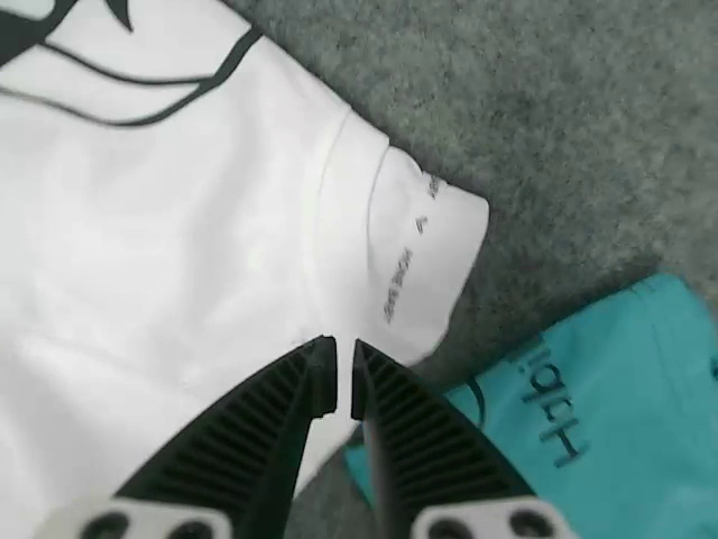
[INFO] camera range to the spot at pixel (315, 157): 203 millimetres.
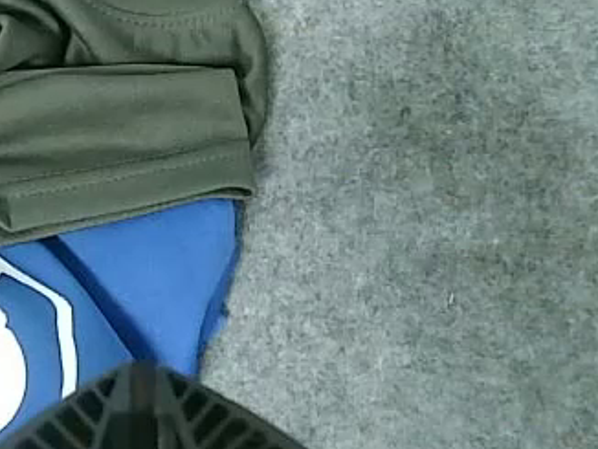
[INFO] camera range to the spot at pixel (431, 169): 286 millimetres.
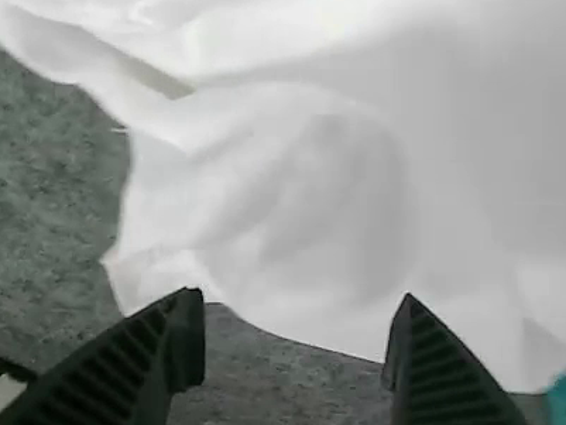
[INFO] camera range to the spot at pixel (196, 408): 237 millimetres.
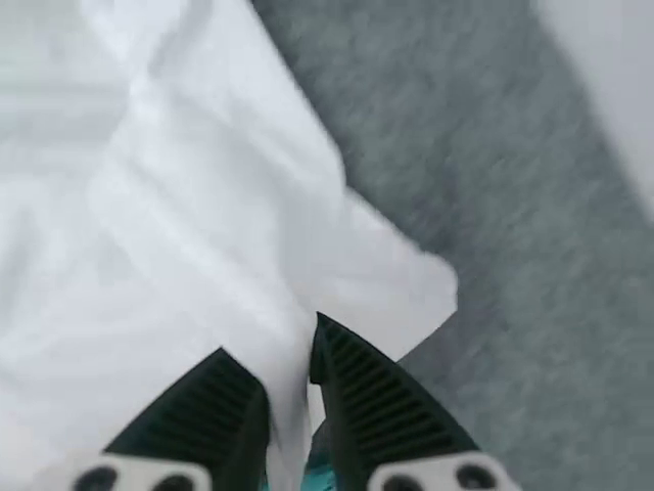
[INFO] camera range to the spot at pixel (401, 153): 263 millimetres.
